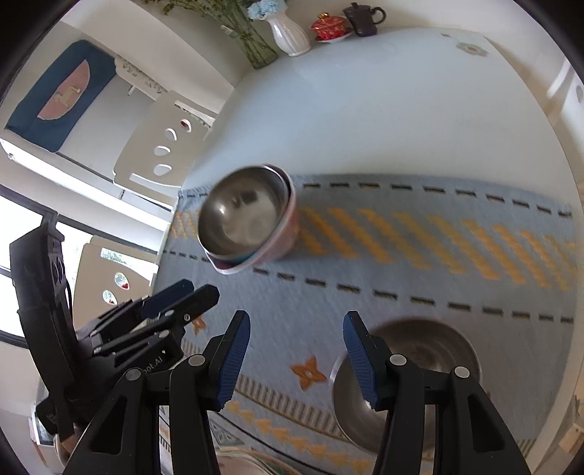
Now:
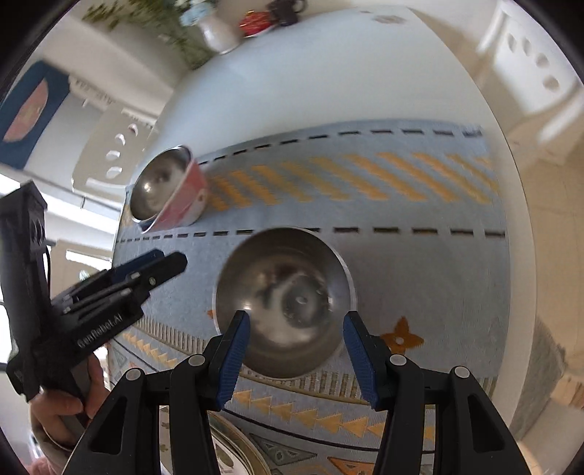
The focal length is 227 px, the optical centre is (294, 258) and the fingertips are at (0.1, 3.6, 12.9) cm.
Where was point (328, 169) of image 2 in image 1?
[447, 233]
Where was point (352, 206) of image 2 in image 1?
[467, 282]
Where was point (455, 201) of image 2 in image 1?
[546, 286]
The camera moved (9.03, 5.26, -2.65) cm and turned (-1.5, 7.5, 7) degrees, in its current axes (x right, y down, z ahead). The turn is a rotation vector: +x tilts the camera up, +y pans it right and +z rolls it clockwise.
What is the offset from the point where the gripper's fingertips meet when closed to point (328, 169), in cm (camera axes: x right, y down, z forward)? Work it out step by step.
Match in image 1: (447, 233)
Lens distortion: too large to triangulate
Depth ~ 24.4 cm
Right of the camera ~ 3.9 cm
Down from the camera ~ -10.2 cm
From the fingertips = (right, down, depth) - fingertips = (3.9, -10.2, 24.4) - (0.1, 3.6, 12.9) = (3.8, -13.8, 11.5) cm
Between the fingers? no
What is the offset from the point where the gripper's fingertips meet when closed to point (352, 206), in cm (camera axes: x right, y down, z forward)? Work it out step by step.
Match in image 1: (467, 282)
Lens distortion: too large to triangulate
Depth ~ 22.5 cm
Right of the camera ~ 6.0 cm
Down from the camera ~ -5.3 cm
From the fingertips = (right, down, depth) - fingertips = (6.0, -5.3, 22.5) - (0.1, 3.6, 12.9) = (5.9, -8.9, 9.6) cm
Between the fingers? no
